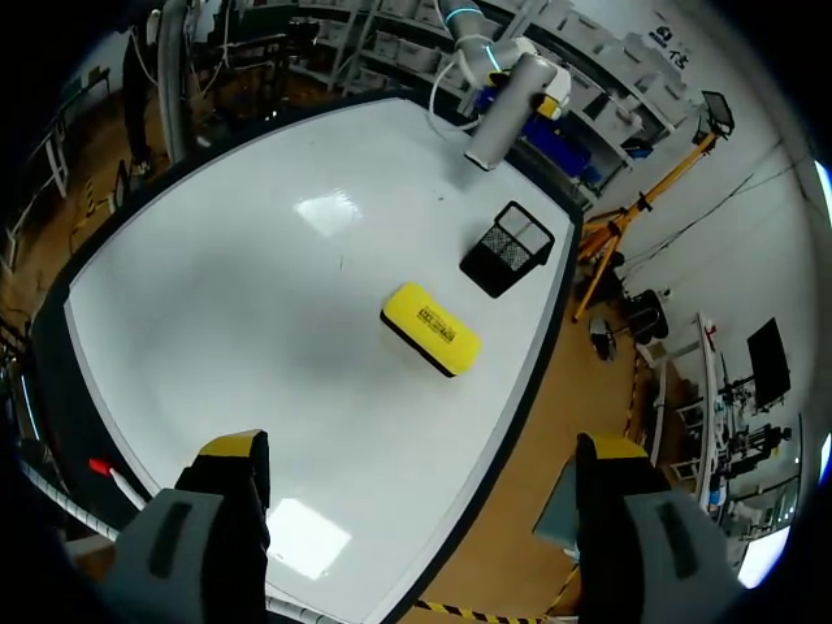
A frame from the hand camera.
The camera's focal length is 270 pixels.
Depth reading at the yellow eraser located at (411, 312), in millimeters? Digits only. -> 290
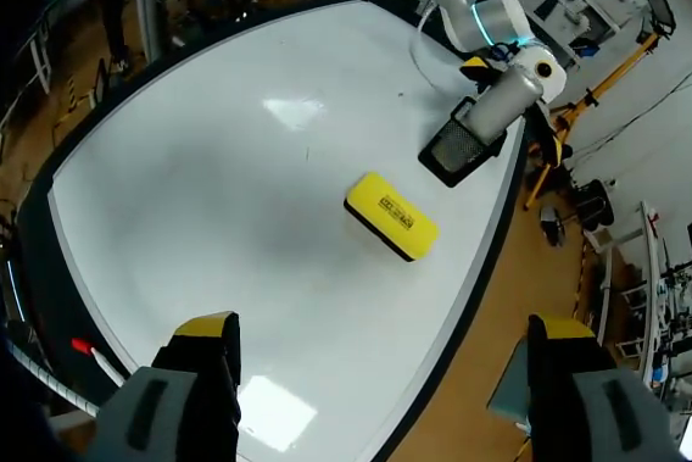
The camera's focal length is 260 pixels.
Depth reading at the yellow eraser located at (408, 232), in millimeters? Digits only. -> 288
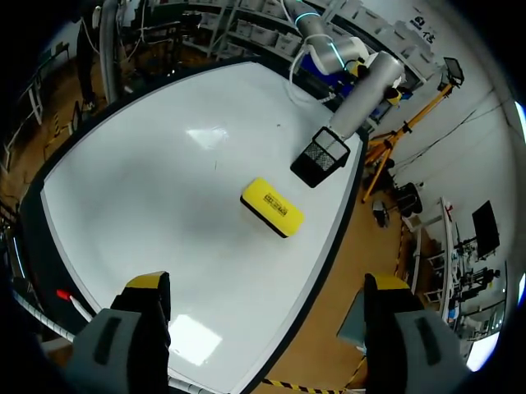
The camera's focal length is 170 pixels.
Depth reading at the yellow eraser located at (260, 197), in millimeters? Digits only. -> 290
